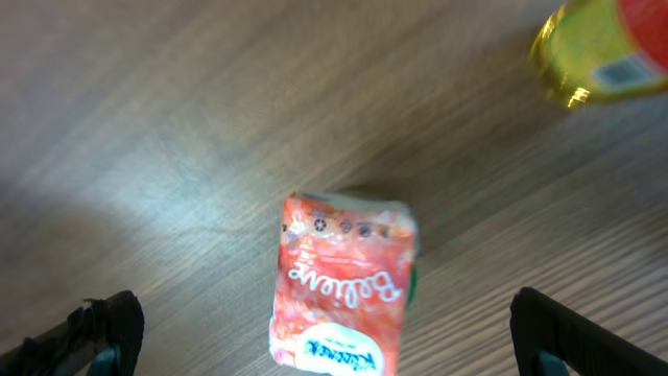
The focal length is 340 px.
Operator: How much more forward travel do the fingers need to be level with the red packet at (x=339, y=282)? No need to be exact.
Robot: Moving straight along its axis, the tool tip reaches the level of the red packet at (x=339, y=282) after 30 mm.
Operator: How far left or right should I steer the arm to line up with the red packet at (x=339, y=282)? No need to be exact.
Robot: With respect to the gripper tips, the lateral displacement of the red packet at (x=339, y=282) is 3 mm right.
